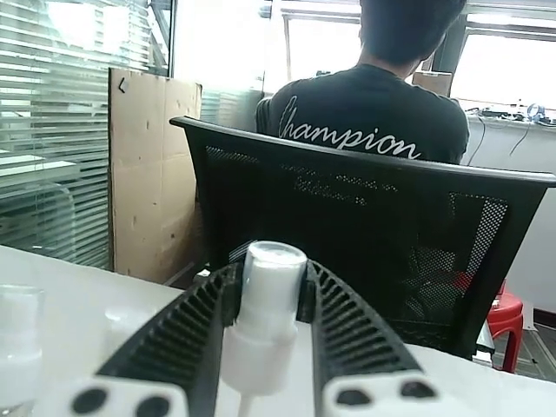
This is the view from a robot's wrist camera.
Q: camera to the surface at column 148, row 195 longer than camera to the surface at column 449, row 372? Reply YES or NO.
A: YES
Q: I want to know how far the surface at column 359, row 85 is from the camera.
A: 72.2cm
Q: 400cm: is the surface at column 499, row 87 farther than that from the camera? Reply YES or NO.
A: NO
Q: Q: distance between the surface at column 359, row 85 and the surface at column 449, row 372?
A: 51.9cm
